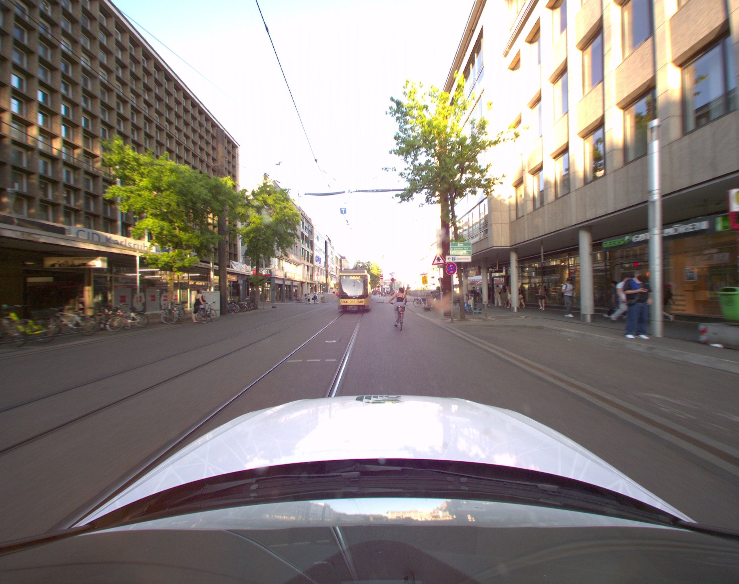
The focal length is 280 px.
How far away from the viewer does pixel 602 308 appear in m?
14.1

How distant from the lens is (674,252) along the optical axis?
11.0 meters

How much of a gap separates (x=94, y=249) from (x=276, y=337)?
939cm

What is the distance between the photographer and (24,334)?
323 inches

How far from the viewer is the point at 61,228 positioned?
12.7 meters

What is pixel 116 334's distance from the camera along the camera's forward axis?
1063 cm

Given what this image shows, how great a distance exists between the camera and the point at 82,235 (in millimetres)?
12570

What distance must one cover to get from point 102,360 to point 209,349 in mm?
2202

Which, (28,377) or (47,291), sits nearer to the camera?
(28,377)

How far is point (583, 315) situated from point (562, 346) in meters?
5.06

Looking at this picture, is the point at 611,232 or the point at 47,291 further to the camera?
the point at 47,291

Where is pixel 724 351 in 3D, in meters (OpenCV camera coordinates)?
(7.13, 1.24, 5.63)

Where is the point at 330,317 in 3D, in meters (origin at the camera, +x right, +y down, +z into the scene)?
(-2.82, 1.69, 17.46)

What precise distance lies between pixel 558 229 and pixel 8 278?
1076 inches

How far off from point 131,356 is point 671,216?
57.3 feet

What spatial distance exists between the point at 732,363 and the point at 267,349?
31.9 feet

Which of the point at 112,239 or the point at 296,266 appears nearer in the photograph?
the point at 112,239

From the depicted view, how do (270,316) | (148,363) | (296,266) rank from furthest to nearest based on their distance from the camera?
(296,266)
(270,316)
(148,363)

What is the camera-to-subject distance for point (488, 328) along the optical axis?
1103 centimetres

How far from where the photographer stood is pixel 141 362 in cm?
651

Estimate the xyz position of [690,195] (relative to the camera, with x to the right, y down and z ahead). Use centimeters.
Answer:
(863, -256, 756)

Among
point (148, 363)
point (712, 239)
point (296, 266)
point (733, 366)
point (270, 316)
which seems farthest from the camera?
point (296, 266)

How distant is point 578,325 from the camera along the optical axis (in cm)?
1010
